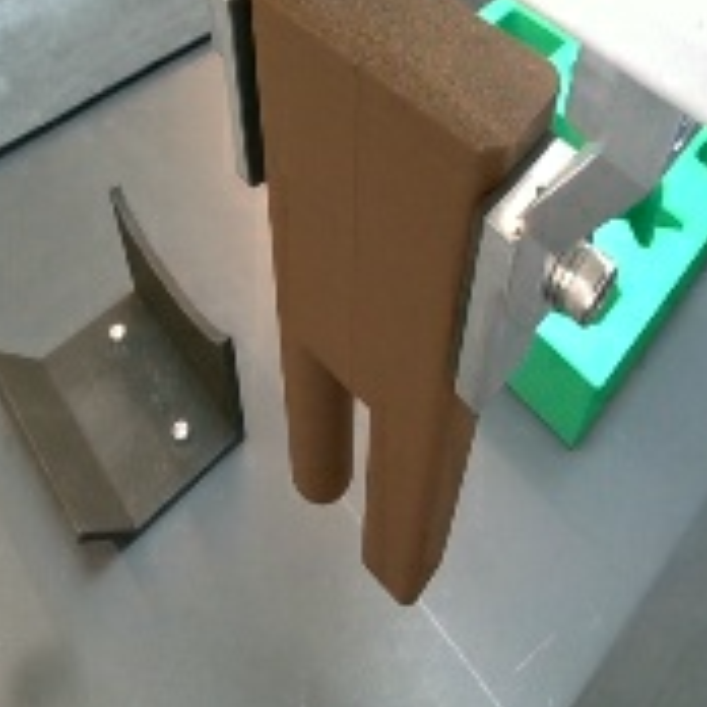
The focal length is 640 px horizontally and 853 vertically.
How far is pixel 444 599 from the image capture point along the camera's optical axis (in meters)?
0.35

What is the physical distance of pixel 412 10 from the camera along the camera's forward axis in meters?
0.12

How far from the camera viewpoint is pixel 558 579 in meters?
0.36

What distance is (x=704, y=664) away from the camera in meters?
0.29

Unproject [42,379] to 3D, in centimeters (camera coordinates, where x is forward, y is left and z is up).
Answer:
(38.7, 19.3, -1.2)

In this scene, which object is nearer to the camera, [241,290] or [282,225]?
[282,225]

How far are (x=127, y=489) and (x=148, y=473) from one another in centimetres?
1.3

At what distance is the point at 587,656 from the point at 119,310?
0.33m

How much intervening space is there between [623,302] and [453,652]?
0.19 m

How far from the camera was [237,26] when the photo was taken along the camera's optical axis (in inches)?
5.19

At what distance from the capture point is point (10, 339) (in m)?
0.42

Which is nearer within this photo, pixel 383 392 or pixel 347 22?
pixel 347 22

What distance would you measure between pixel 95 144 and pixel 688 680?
49.2 cm

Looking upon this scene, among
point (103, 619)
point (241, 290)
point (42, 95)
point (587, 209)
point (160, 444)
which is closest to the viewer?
point (587, 209)

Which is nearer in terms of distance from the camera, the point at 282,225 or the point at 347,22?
the point at 347,22

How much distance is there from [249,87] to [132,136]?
0.42 m

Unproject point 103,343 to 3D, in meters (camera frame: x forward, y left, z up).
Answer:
(0.411, 0.164, 0.005)

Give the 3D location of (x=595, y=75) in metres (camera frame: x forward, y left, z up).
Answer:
(0.088, -0.033, 0.029)

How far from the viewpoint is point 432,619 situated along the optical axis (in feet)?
1.12

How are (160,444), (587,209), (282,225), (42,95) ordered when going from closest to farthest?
(587,209) → (282,225) → (160,444) → (42,95)

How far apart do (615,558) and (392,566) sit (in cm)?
21.3

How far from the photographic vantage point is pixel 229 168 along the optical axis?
0.51m

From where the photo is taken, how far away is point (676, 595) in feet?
1.09
